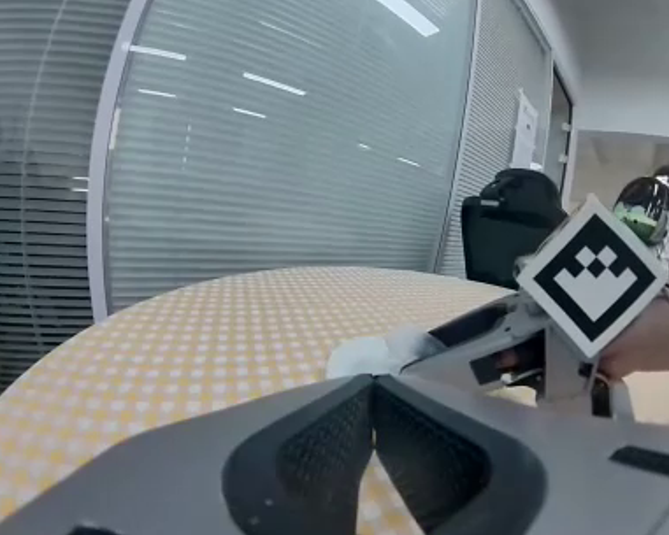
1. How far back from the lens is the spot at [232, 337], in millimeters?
about 290 mm
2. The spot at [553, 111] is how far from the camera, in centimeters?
about 173.3 cm
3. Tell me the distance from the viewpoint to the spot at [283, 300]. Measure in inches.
about 16.2 in
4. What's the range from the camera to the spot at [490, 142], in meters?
about 1.028 m
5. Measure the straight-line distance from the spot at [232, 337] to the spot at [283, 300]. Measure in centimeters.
about 12.9 cm
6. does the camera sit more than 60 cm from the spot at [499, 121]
yes
